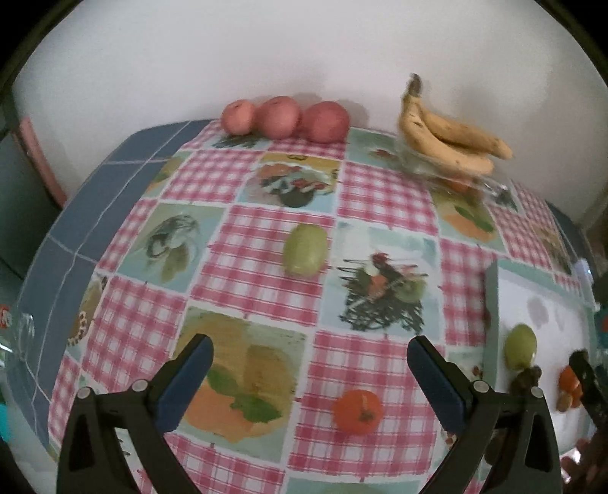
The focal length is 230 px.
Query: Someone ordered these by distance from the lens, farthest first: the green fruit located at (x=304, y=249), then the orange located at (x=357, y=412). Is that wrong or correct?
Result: correct
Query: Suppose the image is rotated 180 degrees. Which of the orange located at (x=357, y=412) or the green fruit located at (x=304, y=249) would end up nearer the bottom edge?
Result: the green fruit
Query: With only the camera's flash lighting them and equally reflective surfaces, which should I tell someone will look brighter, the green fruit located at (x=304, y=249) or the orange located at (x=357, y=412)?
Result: the orange
